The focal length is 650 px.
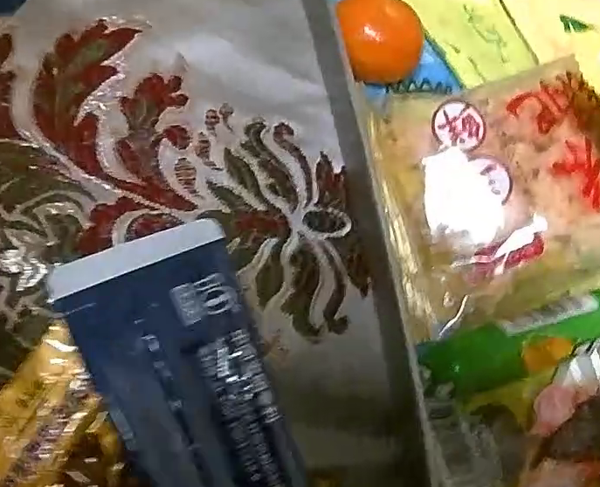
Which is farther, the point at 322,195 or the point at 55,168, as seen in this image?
the point at 322,195

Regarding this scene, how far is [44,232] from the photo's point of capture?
169 millimetres

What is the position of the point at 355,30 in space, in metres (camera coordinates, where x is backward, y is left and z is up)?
(-0.207, -0.019, 0.070)

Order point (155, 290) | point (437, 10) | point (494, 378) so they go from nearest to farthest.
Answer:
point (155, 290), point (494, 378), point (437, 10)

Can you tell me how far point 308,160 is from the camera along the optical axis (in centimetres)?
20.7

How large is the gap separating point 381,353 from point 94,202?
0.093 metres

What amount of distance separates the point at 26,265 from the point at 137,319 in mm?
39

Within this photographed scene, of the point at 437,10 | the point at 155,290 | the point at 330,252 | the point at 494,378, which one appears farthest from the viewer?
the point at 437,10

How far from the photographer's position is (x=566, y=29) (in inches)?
10.01

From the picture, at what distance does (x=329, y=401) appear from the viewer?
0.180m

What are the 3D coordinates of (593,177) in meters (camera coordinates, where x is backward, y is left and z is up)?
(-0.191, -0.092, 0.023)

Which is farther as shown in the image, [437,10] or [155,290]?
[437,10]

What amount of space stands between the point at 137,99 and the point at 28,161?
3.8 centimetres

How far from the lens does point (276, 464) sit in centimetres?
14.7

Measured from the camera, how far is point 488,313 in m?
0.183

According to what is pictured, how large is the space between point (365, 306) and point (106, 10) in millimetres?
127

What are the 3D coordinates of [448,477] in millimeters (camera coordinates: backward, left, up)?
(-159, -40, -59)

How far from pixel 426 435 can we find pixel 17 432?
10.2 centimetres

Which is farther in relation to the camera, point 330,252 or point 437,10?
point 437,10

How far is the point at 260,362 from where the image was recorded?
6.07 inches

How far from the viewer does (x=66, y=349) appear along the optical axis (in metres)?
0.160

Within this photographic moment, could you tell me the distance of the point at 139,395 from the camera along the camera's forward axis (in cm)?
14.6

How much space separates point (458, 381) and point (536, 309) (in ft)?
0.113
